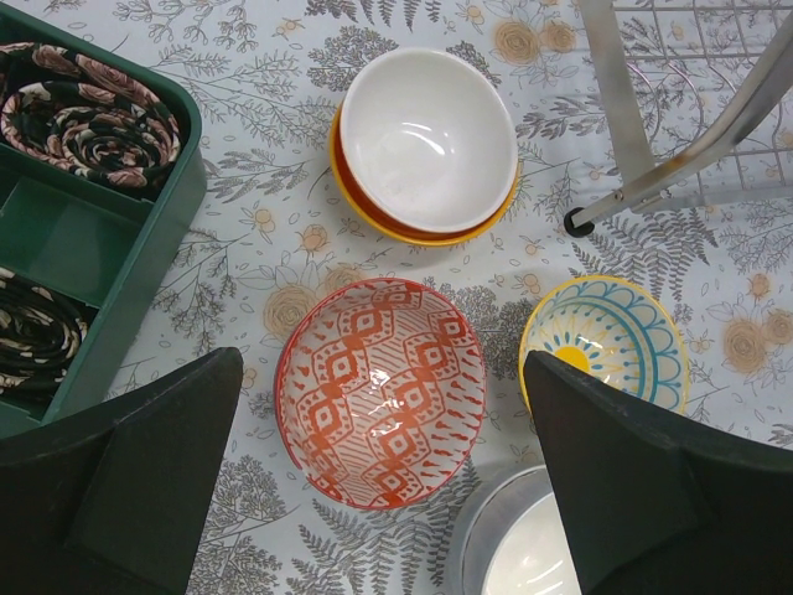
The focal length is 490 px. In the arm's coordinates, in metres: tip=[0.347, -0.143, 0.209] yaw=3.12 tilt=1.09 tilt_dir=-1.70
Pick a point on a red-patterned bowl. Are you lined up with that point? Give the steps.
Red-patterned bowl: at (381, 371)
Where the gripper would land if lowered vertically: (334, 378)
Error right in the image ≈ 0.029 m
Error up in the image ≈ 0.006 m
Image right, in the arm's axes = (cos(yaw), sin(yaw)) = (cos(3.12), sin(3.12)) = (-1.000, 0.022)
Image up, in the arm's axes = (-sin(yaw), cos(yaw)) = (-0.022, -1.000)
Move = error right × image right + error up × image up = 0.029 × (-1.000, 0.022) + 0.006 × (-0.022, -1.000) = (-0.029, -0.005) m
Goal = tip + move = (0.347, -0.143) + (-0.029, -0.005) = (0.318, -0.148) m
Length of the move = √((-0.029)² + (-0.005)²) = 0.029 m
Lined up (within 0.02 m)? 0.029 ≥ 0.02, so no
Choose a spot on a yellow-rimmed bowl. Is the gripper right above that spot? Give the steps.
Yellow-rimmed bowl: at (599, 322)
Where the gripper would land if lowered vertically: (334, 378)
Error right in the image ≈ 0.195 m
Error up in the image ≈ 0.044 m
Image right, in the arm's axes = (cos(yaw), sin(yaw)) = (cos(3.12), sin(3.12)) = (-1.000, 0.022)
Image up, in the arm's axes = (-sin(yaw), cos(yaw)) = (-0.022, -1.000)
Move = error right × image right + error up × image up = 0.195 × (-1.000, 0.022) + 0.044 × (-0.022, -1.000) = (-0.196, -0.040) m
Goal = tip + move = (0.347, -0.143) + (-0.196, -0.040) = (0.151, -0.183) m
Length of the move = √((-0.196)² + (-0.040)²) = 0.200 m
Lined up (within 0.02 m)? 0.200 ≥ 0.02, so no
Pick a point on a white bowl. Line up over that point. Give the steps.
White bowl: at (428, 133)
Where the gripper would land if lowered vertically: (334, 378)
Error right in the image ≈ 0.061 m
Error up in the image ≈ 0.170 m
Image right, in the arm's axes = (cos(yaw), sin(yaw)) = (cos(3.12), sin(3.12)) = (-1.000, 0.022)
Image up, in the arm's axes = (-sin(yaw), cos(yaw)) = (-0.022, -1.000)
Move = error right × image right + error up × image up = 0.061 × (-1.000, 0.022) + 0.170 × (-0.022, -1.000) = (-0.065, -0.169) m
Goal = tip + move = (0.347, -0.143) + (-0.065, -0.169) = (0.282, -0.312) m
Length of the move = √((-0.065)² + (-0.169)²) = 0.181 m
Lined up before moving (within 0.02 m)? 0.181 ≥ 0.02, so no
